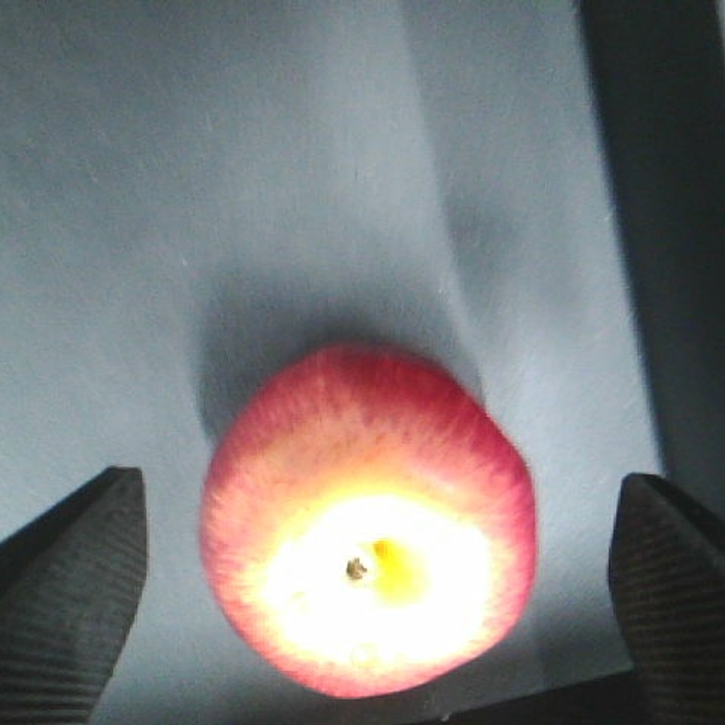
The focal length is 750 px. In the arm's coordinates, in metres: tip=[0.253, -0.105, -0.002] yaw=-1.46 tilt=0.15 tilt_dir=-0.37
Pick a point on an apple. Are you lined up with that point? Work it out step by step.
Apple: pixel (369, 521)
Going straight down, the gripper lands at: (386, 473)
Error right in the image ≈ -0.003 m
Error up in the image ≈ -0.010 m
Image right, in the arm's axes = (cos(yaw), sin(yaw)) = (cos(-1.46), sin(-1.46)) = (0.111, -0.994)
Image up, in the arm's axes = (-sin(yaw), cos(yaw)) = (0.994, 0.111)
Move = error right × image right + error up × image up = -0.003 × (0.111, -0.994) + (-0.010) × (0.994, 0.111) = (-0.010, 0.002) m
New position = tip + move = (0.253, -0.105) + (-0.010, 0.002) = (0.243, -0.103) m
Length of the move = √((-0.010)² + 0.002²) = 0.010 m
Lined up (within 0.02 m)? 0.010 < 0.02, so yes
